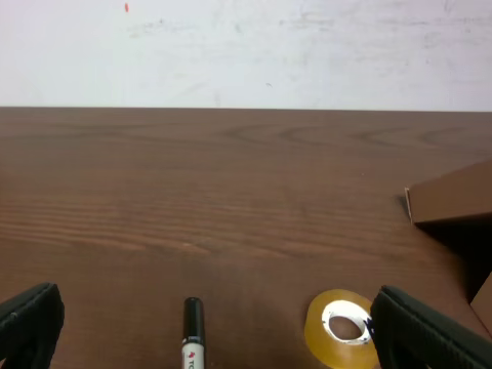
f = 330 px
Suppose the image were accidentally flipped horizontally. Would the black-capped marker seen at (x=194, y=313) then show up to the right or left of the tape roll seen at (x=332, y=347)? right
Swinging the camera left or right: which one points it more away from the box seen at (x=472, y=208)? left
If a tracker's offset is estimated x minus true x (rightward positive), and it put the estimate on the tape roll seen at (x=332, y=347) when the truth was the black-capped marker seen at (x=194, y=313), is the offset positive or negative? positive
